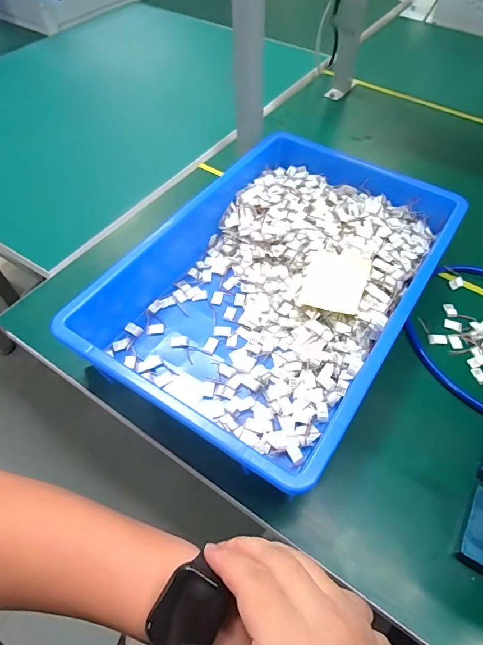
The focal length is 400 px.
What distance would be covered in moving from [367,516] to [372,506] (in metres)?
0.011

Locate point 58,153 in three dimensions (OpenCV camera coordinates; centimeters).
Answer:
(-49.0, -45.2, 111.5)

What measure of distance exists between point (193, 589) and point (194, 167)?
60.9 cm

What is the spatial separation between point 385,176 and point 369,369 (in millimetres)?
322

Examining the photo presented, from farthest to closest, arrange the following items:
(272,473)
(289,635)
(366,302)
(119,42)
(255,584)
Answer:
(119,42), (366,302), (272,473), (255,584), (289,635)

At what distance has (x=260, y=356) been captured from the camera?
1.498ft

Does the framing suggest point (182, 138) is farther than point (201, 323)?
Yes

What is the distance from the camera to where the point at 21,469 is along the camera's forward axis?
134.7 centimetres

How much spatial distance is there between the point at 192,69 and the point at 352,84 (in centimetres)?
51.4

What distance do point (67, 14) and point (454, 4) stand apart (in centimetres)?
95.5

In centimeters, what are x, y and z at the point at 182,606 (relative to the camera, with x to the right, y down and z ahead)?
(-3.6, 17.5, 24.3)

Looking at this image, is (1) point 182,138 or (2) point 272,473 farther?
(1) point 182,138

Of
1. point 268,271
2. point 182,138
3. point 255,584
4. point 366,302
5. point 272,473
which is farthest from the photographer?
point 182,138

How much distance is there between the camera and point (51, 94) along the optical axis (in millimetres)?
1052

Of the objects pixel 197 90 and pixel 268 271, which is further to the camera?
pixel 197 90

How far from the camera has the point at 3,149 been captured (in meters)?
1.033

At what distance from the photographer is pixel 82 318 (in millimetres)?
462

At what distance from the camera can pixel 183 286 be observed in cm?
52.0

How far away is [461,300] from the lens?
50.7cm

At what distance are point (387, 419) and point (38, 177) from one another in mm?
1108

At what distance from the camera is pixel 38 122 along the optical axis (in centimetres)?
105.8

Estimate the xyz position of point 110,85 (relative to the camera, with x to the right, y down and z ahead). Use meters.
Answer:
(-0.346, -0.629, 1.106)

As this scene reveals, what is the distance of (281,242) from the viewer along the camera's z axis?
0.523 m
